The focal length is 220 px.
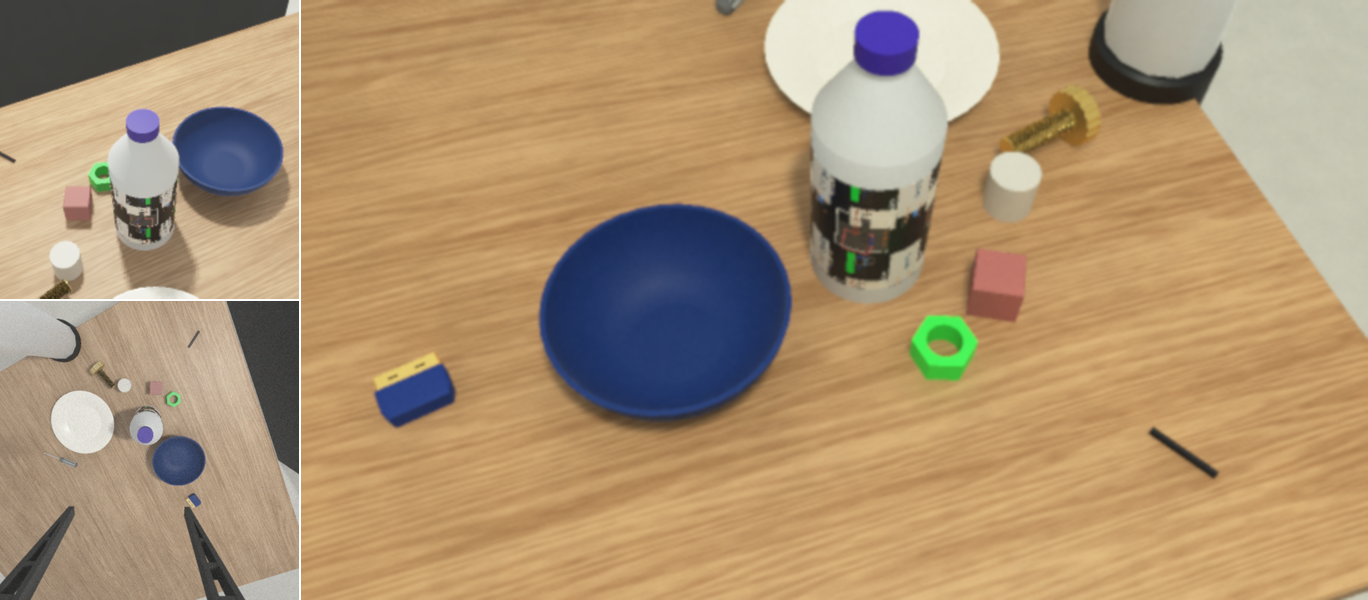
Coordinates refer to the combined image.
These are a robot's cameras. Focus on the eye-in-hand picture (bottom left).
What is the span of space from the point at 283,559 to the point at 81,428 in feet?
2.38

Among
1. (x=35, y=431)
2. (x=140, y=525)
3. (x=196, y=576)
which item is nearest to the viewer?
(x=35, y=431)

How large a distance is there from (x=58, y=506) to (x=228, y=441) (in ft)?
1.70

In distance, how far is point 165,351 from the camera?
1.735ft

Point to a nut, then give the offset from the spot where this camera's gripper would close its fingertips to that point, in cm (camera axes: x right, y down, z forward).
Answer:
[177, 401], offset (7.8, -15.5, 41.5)

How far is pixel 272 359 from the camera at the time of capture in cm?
90.5

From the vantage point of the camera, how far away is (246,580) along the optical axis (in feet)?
2.42

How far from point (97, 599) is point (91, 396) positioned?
69.7cm

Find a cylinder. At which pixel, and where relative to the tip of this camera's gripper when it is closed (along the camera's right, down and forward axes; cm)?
[124,385], offset (-4.6, -18.9, 38.9)

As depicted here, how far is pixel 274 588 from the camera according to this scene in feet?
5.32

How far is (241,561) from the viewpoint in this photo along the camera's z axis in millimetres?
715

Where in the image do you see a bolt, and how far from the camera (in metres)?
[102,373], 0.523 metres

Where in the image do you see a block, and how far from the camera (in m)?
(156, 387), 0.527 m

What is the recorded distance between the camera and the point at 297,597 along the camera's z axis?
1.64 m

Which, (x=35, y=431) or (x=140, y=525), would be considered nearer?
(x=35, y=431)

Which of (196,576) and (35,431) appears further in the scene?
(196,576)

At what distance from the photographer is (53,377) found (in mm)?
551

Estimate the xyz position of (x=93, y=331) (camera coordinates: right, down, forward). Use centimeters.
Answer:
(-13.0, -27.7, 51.8)

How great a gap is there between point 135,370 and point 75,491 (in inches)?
14.93

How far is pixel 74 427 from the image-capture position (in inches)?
23.05

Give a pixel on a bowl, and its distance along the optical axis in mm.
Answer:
(179, 460), 609 mm

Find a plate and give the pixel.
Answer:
[82, 422]

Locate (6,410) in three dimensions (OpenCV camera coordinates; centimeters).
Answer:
(-37.5, -10.4, 58.0)
